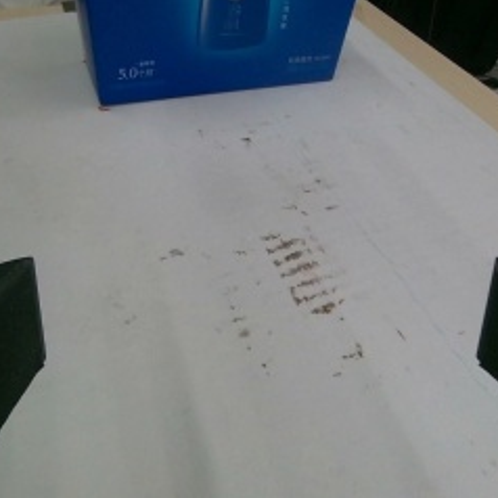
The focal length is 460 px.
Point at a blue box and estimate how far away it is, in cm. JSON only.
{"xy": [172, 44], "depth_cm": 39.9}
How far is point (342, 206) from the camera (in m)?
0.350
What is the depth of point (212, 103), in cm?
43.5
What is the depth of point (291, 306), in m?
0.284
